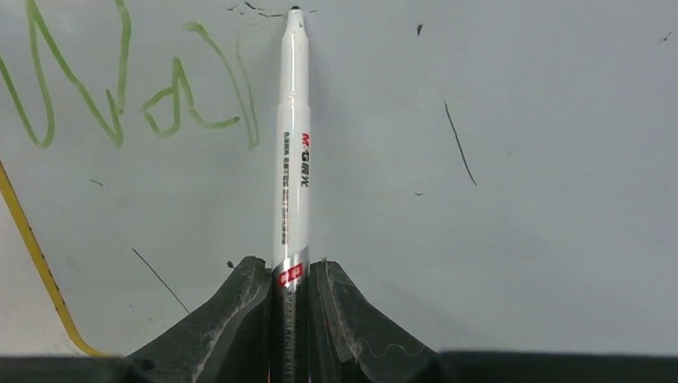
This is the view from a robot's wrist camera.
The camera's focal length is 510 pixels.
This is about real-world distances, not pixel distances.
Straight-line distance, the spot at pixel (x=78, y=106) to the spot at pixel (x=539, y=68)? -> 0.156m.
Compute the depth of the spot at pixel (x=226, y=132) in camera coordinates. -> 0.180m.
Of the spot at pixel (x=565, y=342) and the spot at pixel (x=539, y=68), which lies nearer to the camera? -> The spot at pixel (x=539, y=68).
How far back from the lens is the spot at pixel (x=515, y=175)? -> 0.186m.
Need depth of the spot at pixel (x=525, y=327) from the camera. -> 0.228m.
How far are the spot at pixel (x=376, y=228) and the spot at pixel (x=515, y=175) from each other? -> 0.054m.
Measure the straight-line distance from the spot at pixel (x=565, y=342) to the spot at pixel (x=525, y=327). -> 0.020m.
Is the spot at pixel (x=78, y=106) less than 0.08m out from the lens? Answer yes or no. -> No.
